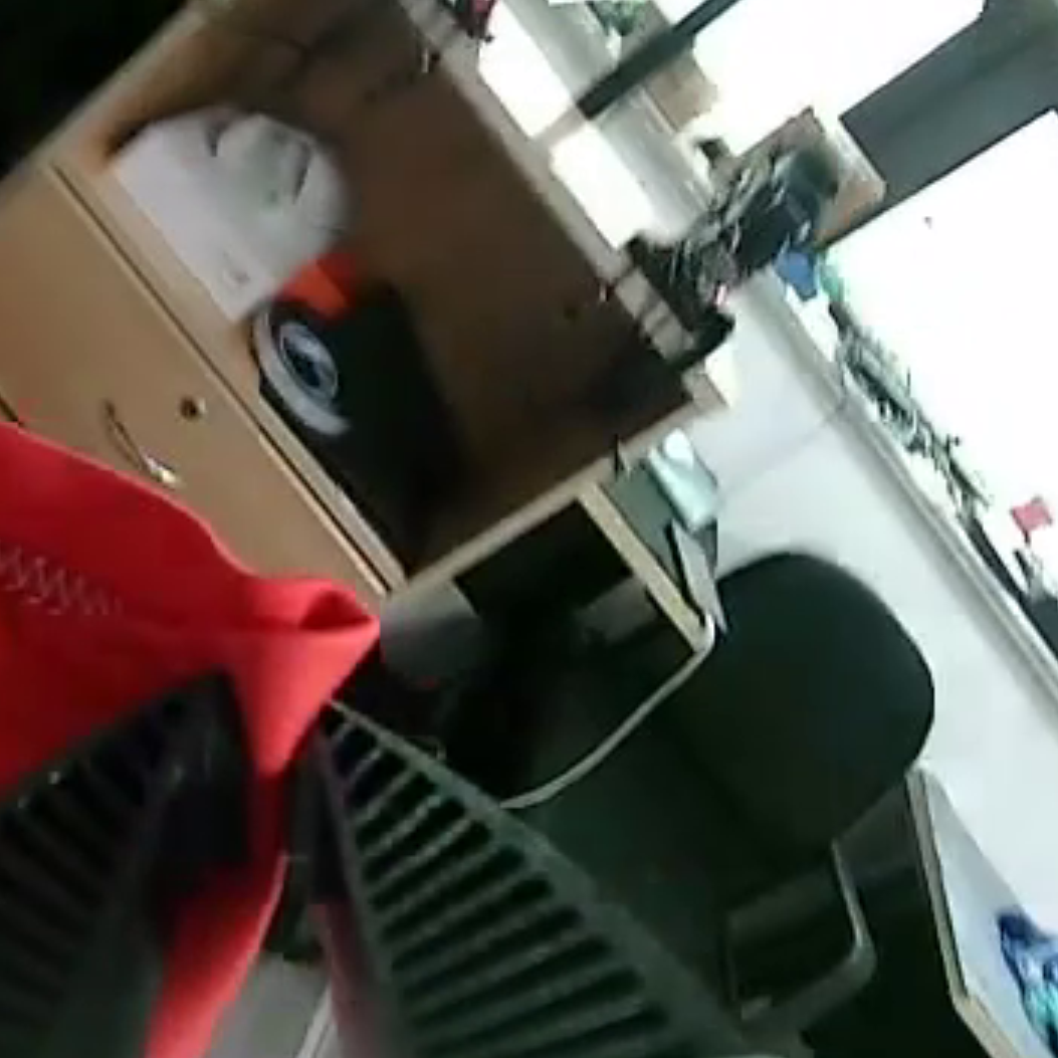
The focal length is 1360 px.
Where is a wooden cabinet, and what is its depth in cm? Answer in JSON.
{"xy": [339, 191], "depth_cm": 134.4}
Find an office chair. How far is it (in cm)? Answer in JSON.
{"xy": [791, 703], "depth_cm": 193.5}
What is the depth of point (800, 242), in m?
1.111
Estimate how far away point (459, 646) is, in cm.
199.2
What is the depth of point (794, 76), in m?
2.296
